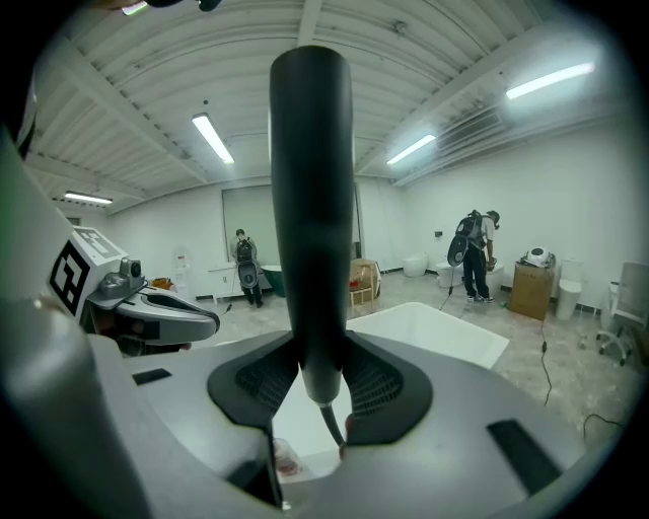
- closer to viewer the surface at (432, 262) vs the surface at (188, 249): The surface at (188, 249).
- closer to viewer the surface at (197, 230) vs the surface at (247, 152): The surface at (247, 152).
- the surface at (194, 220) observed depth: 10.6 ft.
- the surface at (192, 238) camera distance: 10.6 ft.
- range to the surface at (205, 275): 11.1 ft.
